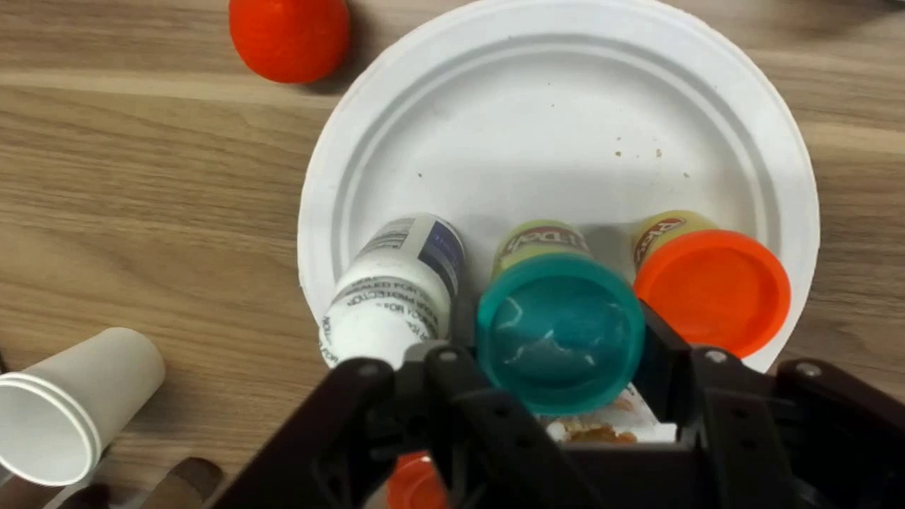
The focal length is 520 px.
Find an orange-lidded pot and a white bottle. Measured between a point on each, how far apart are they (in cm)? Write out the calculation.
Orange-lidded pot: pixel (714, 293), depth ≈ 18.4 cm
White bottle: pixel (399, 282), depth ≈ 17.8 cm
Difference in the image plane ≈ 11.1 cm
Depth difference = 18.4 − 17.8 = 0.6 cm
Total distance = √(difference in the image plane² + depth difference²) = √(11.1² + 0.6²) = 11.1 cm
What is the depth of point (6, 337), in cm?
31.5
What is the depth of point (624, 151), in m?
0.220
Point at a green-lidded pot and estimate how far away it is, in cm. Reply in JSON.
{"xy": [565, 318], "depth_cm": 15.8}
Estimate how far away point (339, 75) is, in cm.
22.9
